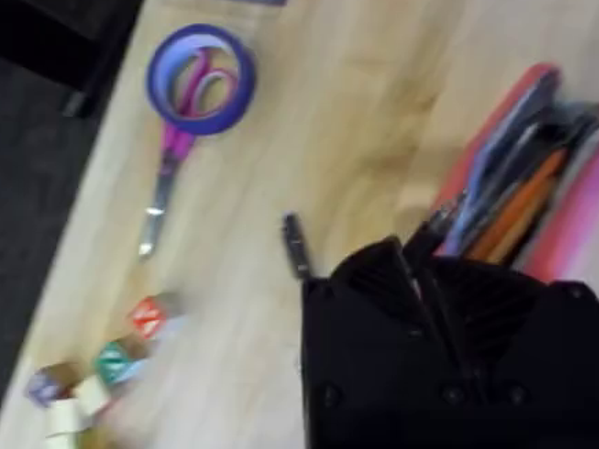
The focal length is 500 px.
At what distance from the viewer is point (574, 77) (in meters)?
0.388

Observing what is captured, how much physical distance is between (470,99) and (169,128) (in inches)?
10.79

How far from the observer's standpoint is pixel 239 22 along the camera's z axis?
48.5 cm

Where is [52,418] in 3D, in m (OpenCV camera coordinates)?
(-0.232, 0.182, 0.467)

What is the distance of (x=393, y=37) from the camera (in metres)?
0.436

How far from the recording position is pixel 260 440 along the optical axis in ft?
1.424

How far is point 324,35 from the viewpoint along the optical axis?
456 mm

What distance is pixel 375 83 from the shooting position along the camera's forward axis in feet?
1.433

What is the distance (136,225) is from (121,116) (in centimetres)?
11.7

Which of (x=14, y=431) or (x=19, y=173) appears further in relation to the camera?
(x=19, y=173)

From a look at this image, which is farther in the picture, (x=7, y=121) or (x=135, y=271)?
(x=7, y=121)

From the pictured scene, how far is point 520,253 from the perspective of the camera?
1.072 feet

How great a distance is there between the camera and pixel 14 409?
521mm

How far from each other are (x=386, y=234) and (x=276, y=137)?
0.135 metres

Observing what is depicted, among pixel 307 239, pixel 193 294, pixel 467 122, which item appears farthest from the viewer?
pixel 193 294

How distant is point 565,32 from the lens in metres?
0.394

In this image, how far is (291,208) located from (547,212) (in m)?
0.208

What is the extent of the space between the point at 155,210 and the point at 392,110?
24.0 cm

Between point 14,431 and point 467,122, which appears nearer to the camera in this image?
point 467,122

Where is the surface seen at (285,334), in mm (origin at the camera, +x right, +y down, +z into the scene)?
(-13, 96, 437)

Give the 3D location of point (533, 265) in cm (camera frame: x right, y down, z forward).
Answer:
(14.3, 2.5, 30.7)

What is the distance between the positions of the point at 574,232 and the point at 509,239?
2.02 inches

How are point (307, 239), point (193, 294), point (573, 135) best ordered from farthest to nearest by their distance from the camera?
point (193, 294)
point (307, 239)
point (573, 135)
